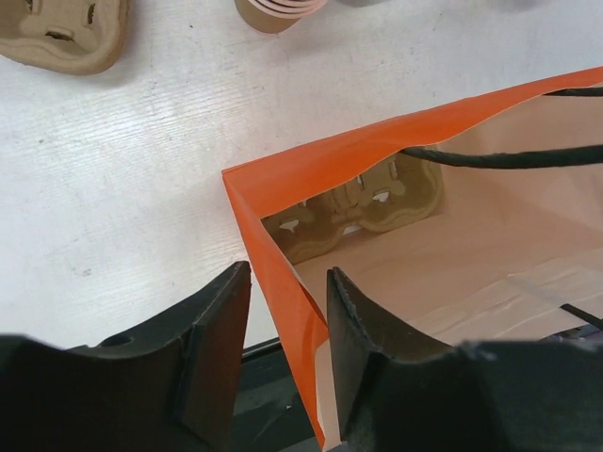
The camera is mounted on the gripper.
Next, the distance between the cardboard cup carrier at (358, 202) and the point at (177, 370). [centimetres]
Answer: 35.7 centimeters
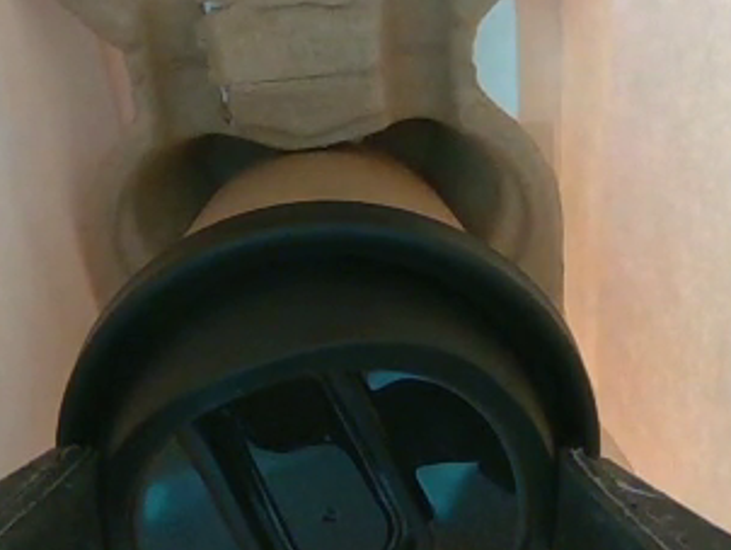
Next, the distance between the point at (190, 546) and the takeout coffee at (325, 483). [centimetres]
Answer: 2.2 centimeters
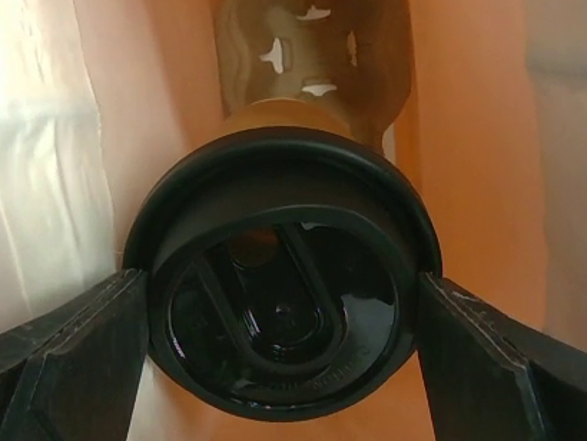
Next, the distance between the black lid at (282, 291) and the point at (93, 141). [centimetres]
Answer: 6.9 centimeters
